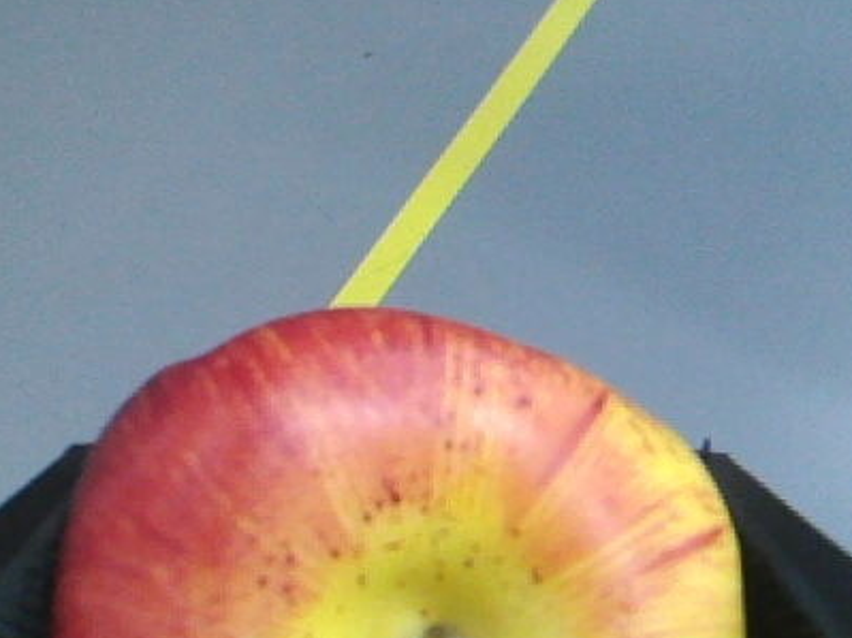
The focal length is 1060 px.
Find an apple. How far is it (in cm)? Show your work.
Position in the image: (385, 562)
Endpoints: (60, 557), (737, 557)
Span in pixels = 737 - 60 = 677 px
True span ≈ 5.9 cm
Depth = focal length · true span / span in pixels = 1060 · 5.9 / 677 = 9.2 cm
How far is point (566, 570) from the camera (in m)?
0.091
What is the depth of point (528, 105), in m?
1.541
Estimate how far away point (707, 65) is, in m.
1.543
